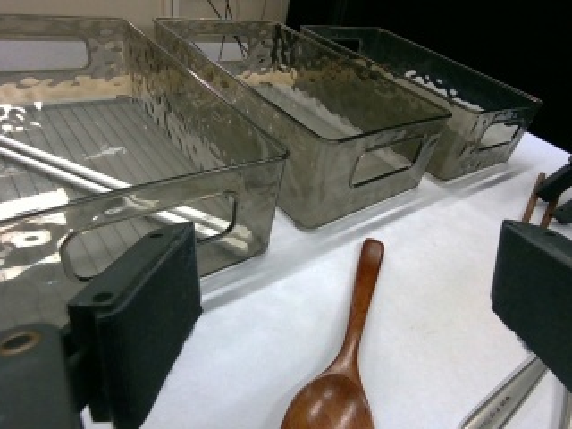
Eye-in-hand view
How far is the wooden spoon seen at 344,356 away from pixel 449,172?
24.7 cm

How far is pixel 360,240 away from pixel 354,22?
95.8 cm

How far is pixel 370,42 away from pixel 367,233?
39.1 cm

How far is pixel 424,154 away from pixel 488,240?
9.2 cm

